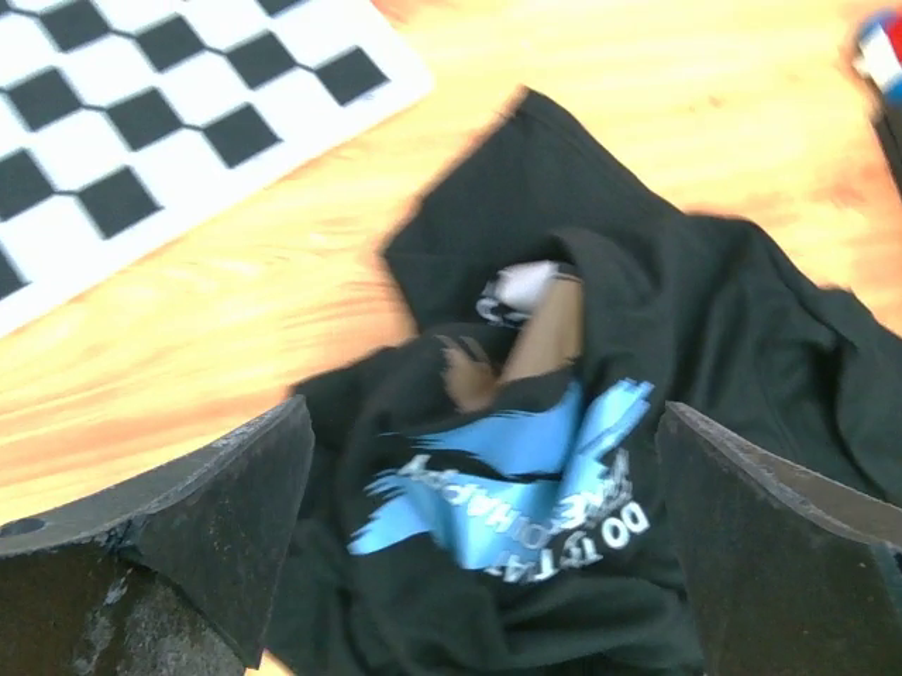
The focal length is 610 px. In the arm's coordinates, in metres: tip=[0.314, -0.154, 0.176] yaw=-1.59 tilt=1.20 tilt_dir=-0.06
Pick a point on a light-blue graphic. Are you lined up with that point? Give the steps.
Light-blue graphic: at (516, 465)
Going straight down, the gripper lands at: (455, 466)
Offset right in the image ≈ 0.026 m
Offset up in the image ≈ 0.000 m
Image right, in the arm's axes = (cos(yaw), sin(yaw)) = (cos(-1.59), sin(-1.59)) = (-0.019, -1.000)
Image up, in the arm's axes = (-sin(yaw), cos(yaw)) = (1.000, -0.019)
Move = offset right * image right + offset up * image up = 0.026 * (-0.019, -1.000) + 0.000 * (1.000, -0.019) = (0.000, -0.026) m
Goal = tip + move = (0.314, -0.154) + (0.000, -0.026) = (0.314, -0.180) m
Distance to move = sqrt(0.000^2 + (-0.026)^2) = 0.026 m
Lined up (within 0.02 m)? 0.026 >= 0.02, so no
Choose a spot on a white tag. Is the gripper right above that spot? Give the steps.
White tag: at (519, 289)
Going straight down, the gripper lands at: (455, 466)
Offset right in the image ≈ 0.026 m
Offset up in the image ≈ 0.077 m
Image right, in the arm's axes = (cos(yaw), sin(yaw)) = (cos(-1.59), sin(-1.59)) = (-0.019, -1.000)
Image up, in the arm's axes = (-sin(yaw), cos(yaw)) = (1.000, -0.019)
Move = offset right * image right + offset up * image up = 0.026 * (-0.019, -1.000) + 0.077 * (1.000, -0.019) = (0.077, -0.027) m
Goal = tip + move = (0.314, -0.154) + (0.077, -0.027) = (0.391, -0.181) m
Distance to move = sqrt(0.077^2 + (-0.027)^2) = 0.082 m
Lined up (within 0.02 m)? 0.082 >= 0.02, so no
